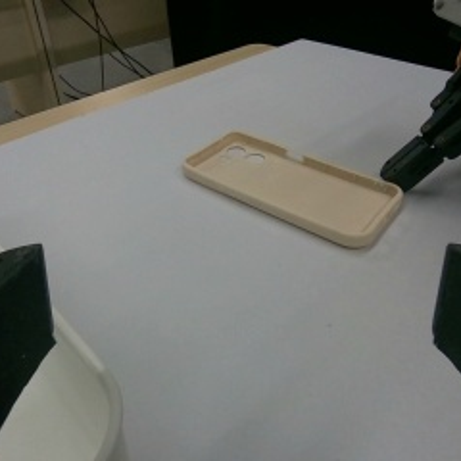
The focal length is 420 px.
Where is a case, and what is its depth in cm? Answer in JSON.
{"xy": [292, 185], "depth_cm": 34.4}
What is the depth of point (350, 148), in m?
0.390
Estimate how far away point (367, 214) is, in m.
0.310
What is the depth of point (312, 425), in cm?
18.9
